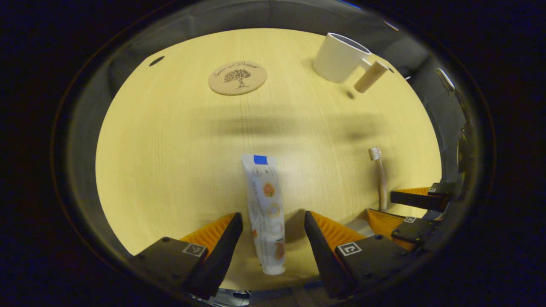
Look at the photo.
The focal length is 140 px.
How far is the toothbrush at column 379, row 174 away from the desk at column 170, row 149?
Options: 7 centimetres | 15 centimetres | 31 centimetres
31 centimetres
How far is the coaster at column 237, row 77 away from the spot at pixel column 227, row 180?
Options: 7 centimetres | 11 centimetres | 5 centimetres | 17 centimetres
17 centimetres
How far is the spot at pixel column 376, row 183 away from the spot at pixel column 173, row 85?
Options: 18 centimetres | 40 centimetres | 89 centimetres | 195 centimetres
40 centimetres
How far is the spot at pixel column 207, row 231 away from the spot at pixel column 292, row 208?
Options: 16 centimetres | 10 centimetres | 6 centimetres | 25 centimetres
10 centimetres
